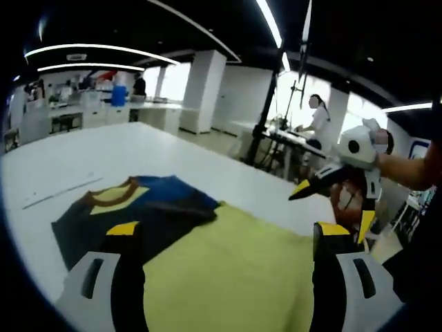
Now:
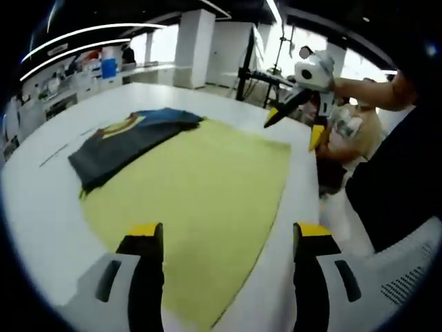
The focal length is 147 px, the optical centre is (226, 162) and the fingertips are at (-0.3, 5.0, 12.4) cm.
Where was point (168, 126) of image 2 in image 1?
[178, 217]
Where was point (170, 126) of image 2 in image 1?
[180, 217]
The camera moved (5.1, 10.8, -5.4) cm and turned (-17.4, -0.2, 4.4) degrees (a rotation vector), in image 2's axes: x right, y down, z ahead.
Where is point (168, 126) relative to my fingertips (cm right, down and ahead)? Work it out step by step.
Match in image 1: (178, 217)
Lens distortion: too large to triangulate
Depth ≈ 31.1 cm
Right of the camera ≈ -13.2 cm
Down from the camera ≈ -8.2 cm
Offset = (right, down, depth) - fingertips = (-13.2, -8.2, 31.1) - (-0.3, 5.0, 12.4) = (-12.9, -13.2, 18.7) cm
If I closed now, would that point be between the fingertips? no
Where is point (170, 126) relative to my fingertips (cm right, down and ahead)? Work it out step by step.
Match in image 1: (180, 217)
Lens distortion: too large to triangulate
Depth ≈ 31.3 cm
Right of the camera ≈ -13.0 cm
Down from the camera ≈ -8.4 cm
Offset = (right, down, depth) - fingertips = (-13.0, -8.4, 31.3) - (-0.3, 5.0, 12.4) = (-12.7, -13.4, 18.9) cm
If I closed now, would that point be between the fingertips? no
